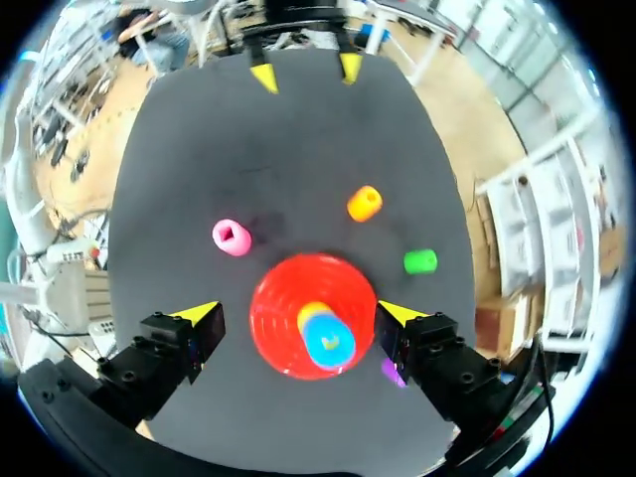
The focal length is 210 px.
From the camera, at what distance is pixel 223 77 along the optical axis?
343 millimetres

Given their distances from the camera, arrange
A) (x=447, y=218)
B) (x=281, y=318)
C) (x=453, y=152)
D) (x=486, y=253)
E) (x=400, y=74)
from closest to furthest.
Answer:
(x=281, y=318), (x=447, y=218), (x=400, y=74), (x=486, y=253), (x=453, y=152)

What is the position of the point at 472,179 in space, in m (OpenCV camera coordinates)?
(1.266, -0.402, 1.194)

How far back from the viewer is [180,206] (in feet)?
0.940

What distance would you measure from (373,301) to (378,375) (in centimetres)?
13.1

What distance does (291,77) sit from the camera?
34.7 cm

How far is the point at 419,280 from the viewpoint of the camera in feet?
0.939

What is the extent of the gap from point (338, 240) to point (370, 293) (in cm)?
8.5

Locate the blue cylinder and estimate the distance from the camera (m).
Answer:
[328,337], 0.146 m

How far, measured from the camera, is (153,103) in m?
0.327

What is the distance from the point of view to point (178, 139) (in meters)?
0.309

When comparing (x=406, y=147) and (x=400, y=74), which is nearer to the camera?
(x=406, y=147)

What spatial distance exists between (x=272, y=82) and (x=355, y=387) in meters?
0.421

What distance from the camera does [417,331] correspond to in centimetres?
6.5

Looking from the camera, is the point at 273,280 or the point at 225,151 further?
the point at 225,151

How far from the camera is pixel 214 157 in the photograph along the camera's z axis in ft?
0.999

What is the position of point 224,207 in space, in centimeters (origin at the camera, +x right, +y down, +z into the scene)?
(-12.0, -3.6, 29.0)

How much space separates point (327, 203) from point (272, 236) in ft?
0.297
